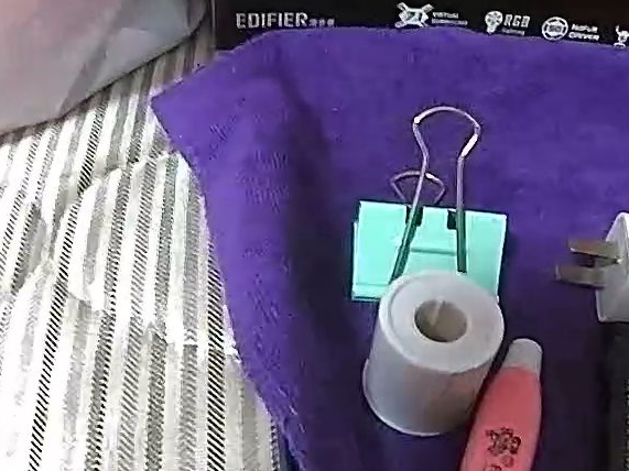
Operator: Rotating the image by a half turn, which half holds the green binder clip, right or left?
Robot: left
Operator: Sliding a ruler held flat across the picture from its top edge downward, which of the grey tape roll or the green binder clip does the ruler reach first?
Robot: the green binder clip
